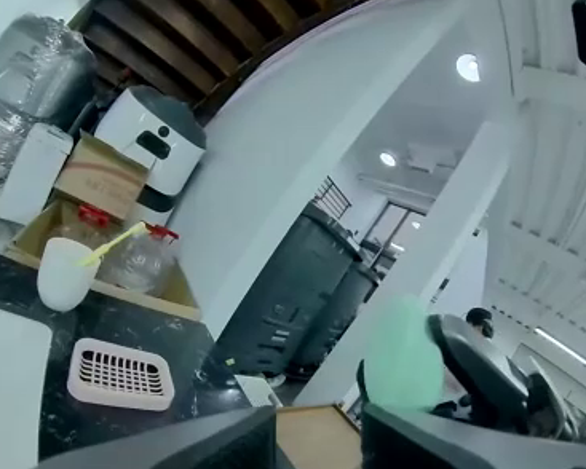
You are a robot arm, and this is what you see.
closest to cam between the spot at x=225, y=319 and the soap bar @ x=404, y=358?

The soap bar @ x=404, y=358.

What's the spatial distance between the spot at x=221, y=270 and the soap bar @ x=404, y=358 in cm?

74.7 cm.

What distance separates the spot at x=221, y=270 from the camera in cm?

79.4 cm.

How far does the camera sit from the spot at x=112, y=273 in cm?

81.7 cm.

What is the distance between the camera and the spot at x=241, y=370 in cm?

106.1 cm.

